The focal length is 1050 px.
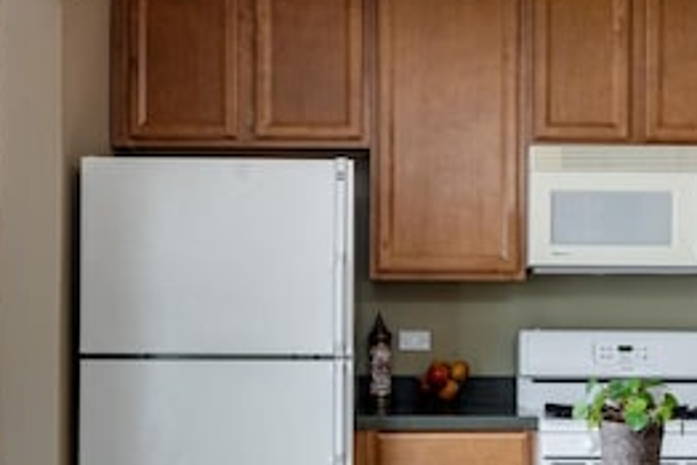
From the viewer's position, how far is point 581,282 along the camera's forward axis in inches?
151

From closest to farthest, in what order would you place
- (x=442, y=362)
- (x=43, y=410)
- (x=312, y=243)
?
(x=43, y=410) → (x=312, y=243) → (x=442, y=362)

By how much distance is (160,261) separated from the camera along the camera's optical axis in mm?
3152

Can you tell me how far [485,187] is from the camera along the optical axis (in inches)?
140

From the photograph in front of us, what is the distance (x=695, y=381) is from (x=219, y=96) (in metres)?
1.93

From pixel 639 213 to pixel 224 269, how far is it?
1.40m

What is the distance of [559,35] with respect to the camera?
358 cm

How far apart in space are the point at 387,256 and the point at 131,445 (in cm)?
105

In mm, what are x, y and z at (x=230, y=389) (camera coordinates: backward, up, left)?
(-3123, -469, 349)

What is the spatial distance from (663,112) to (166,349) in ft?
5.98

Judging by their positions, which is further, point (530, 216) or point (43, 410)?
point (530, 216)

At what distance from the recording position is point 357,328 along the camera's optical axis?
3.83 m

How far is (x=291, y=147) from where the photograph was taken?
11.9ft

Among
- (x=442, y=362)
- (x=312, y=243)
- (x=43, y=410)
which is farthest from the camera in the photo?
(x=442, y=362)

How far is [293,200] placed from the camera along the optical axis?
317 centimetres

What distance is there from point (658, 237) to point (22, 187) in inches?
80.5

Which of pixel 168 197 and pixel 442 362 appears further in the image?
pixel 442 362

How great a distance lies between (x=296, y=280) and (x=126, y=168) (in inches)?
23.6

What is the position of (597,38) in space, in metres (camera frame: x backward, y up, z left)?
(-3.57, 0.65, -0.84)

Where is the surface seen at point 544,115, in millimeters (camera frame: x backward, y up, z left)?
(-3563, 392, -664)

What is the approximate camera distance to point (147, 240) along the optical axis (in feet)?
10.4

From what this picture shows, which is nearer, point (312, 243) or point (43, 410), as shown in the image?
point (43, 410)

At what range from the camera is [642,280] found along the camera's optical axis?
150 inches
